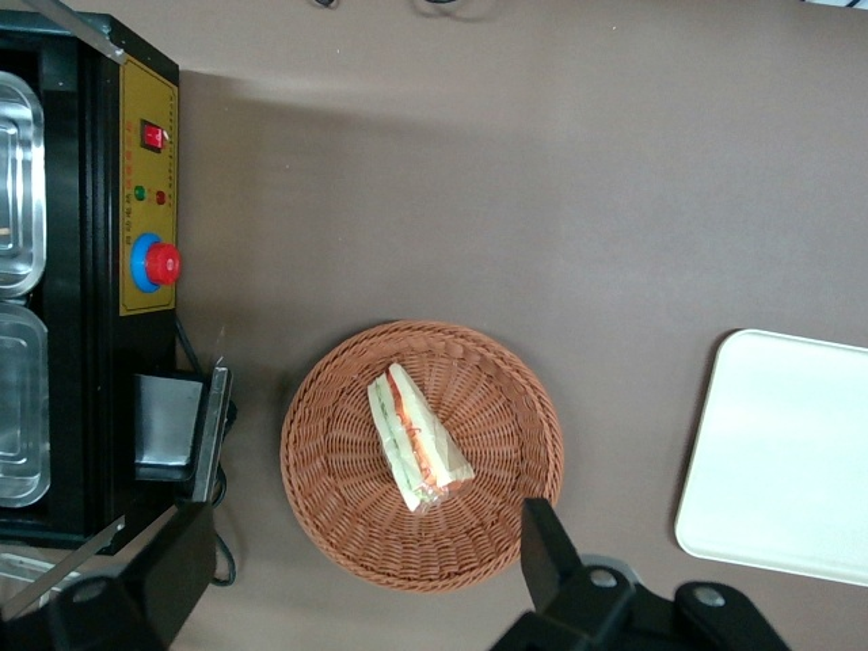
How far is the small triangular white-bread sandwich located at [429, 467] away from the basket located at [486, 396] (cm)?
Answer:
Approx. 12.7 cm.
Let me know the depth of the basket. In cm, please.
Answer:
Approx. 57.1 cm.
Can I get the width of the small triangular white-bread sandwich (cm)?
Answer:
Approx. 6.0 cm.
